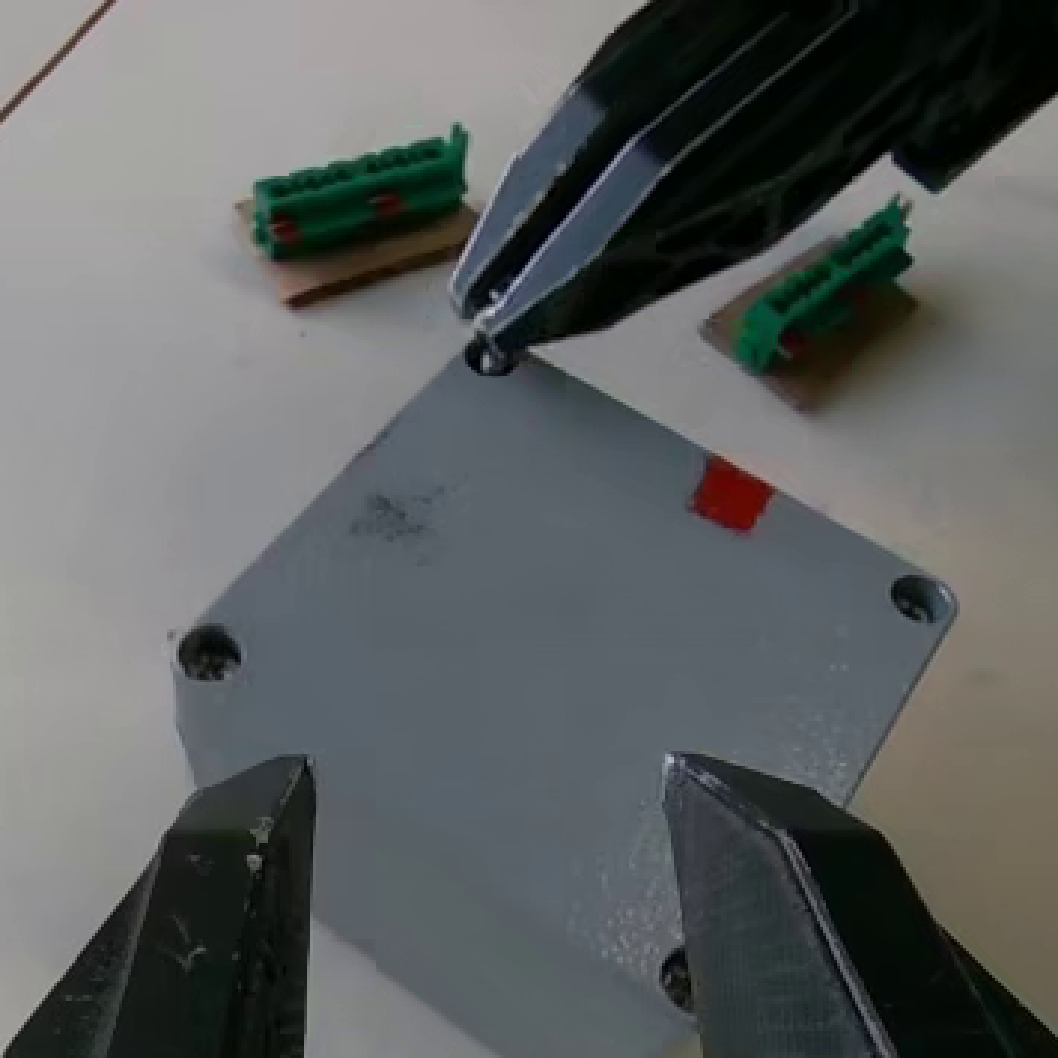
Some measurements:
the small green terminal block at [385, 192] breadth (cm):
1.5
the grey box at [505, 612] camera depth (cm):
14.3
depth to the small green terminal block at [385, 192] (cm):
23.7
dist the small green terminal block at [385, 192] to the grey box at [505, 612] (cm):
13.3
